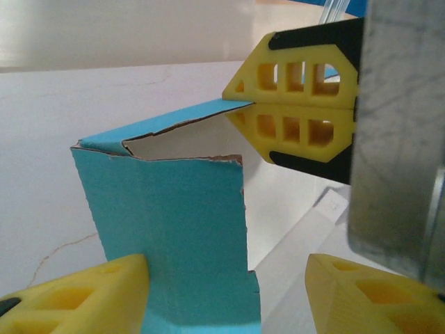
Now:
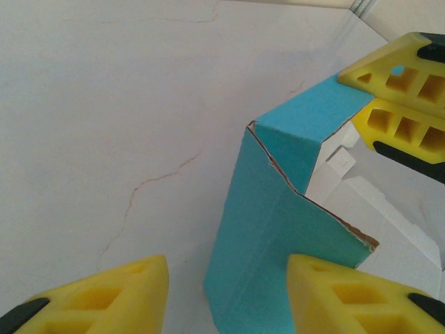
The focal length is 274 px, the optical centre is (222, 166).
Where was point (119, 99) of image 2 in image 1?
[46, 162]
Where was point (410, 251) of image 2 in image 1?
hidden
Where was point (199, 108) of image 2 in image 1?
hidden
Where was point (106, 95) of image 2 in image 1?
[32, 161]
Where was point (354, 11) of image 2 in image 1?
hidden
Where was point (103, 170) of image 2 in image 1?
[8, 240]
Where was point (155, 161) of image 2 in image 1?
[77, 222]
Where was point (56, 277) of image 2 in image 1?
out of view
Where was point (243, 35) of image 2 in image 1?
[193, 90]
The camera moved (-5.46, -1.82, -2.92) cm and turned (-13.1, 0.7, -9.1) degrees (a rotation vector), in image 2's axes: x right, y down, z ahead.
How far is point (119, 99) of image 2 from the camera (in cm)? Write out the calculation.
Match in image 1: (46, 162)
Lens distortion: small
Corrected for the turn = (46, 162) rotated by (13.1, -0.7, 9.1) degrees = (42, 68)
Disparity in x = 42 - 119 = -77 px
Pixels from centre = 42 - 222 = -180 px
Depth = (focal length * move right - pixels from centre * move ahead) / disparity = (274 * (-5.46) - (-180) * (-2.92)) / (-77) = (-1496.04 - 525.6) / (-77) = -2021.64 / (-77) = 26.3 cm
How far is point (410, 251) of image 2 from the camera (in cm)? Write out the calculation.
Match in image 1: hidden, so can't triangulate
Depth by eye ≈ 27.2 cm
